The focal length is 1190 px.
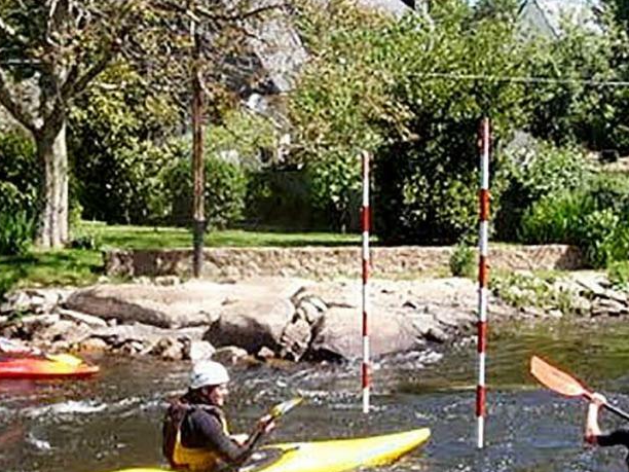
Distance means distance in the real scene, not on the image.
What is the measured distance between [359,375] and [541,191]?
29.8ft

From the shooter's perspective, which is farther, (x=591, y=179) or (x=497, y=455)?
(x=591, y=179)

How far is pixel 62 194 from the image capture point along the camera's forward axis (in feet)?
57.8

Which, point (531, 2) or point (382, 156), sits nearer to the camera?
point (382, 156)

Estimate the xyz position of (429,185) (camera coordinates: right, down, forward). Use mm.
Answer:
(1884, -828, 19519)

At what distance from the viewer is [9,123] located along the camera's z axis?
23260 millimetres

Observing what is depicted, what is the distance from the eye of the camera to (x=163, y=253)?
16859mm

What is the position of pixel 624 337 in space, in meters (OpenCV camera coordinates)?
(3.94, 1.29, 14.81)

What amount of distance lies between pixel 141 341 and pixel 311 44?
527 cm

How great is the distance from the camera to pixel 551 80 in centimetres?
2647

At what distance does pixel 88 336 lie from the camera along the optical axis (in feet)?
46.3

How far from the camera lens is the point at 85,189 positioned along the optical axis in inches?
942

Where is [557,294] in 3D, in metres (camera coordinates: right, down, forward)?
(3.56, 0.85, 17.18)

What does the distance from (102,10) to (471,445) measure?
8532 millimetres

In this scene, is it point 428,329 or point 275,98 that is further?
point 275,98

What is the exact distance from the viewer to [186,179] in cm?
2335

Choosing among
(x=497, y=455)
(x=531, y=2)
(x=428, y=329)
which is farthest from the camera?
(x=531, y=2)

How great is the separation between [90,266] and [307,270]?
3.04 m

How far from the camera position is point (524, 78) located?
2005cm

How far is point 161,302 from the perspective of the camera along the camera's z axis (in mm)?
14705

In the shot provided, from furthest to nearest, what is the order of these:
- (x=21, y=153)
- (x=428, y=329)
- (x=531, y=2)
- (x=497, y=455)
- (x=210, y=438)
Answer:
(x=531, y=2), (x=21, y=153), (x=428, y=329), (x=497, y=455), (x=210, y=438)

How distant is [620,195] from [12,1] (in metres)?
10.2

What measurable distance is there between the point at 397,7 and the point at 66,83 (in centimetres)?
2362
